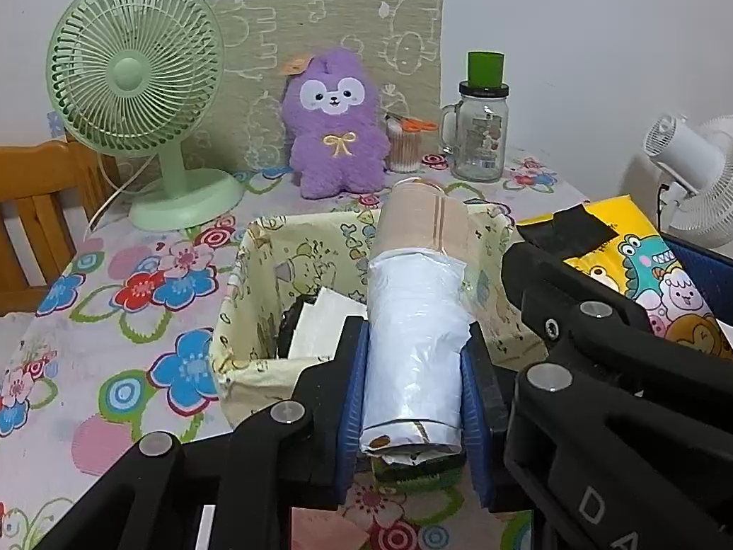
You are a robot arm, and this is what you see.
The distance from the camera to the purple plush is 0.567 m.
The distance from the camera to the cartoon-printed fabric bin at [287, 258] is 0.330 m.
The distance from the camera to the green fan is 0.363 m.
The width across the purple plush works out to 0.123 m.
